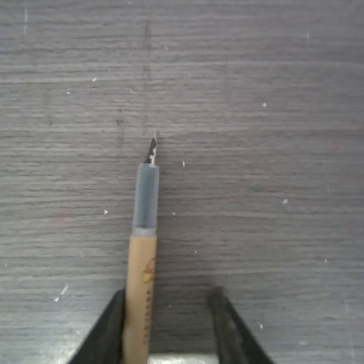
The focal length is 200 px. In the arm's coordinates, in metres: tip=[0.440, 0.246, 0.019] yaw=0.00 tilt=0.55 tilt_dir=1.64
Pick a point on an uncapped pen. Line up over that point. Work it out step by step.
Uncapped pen: pixel (143, 252)
Going straight down, the gripper lands at: (169, 296)
Gap right in the picture ≈ -0.009 m
Gap up in the picture ≈ 0.023 m
Picture right, in the arm's axes = (cos(yaw), sin(yaw)) = (cos(0.00), sin(0.00)) = (1.000, 0.000)
Picture up, in the arm's axes = (-sin(yaw), cos(yaw)) = (0.000, 1.000)
Move = gap right × picture right + gap up × picture up = -0.009 × (1.000, 0.000) + 0.023 × (0.000, 1.000) = (-0.009, 0.023) m
Target = tip + move = (0.440, 0.246) + (-0.009, 0.023) = (0.431, 0.269) m
Distance to move = √((-0.009)² + 0.023²) = 0.025 m
Lined up before moving (within 0.02 m)? 0.025 ≥ 0.02, so no
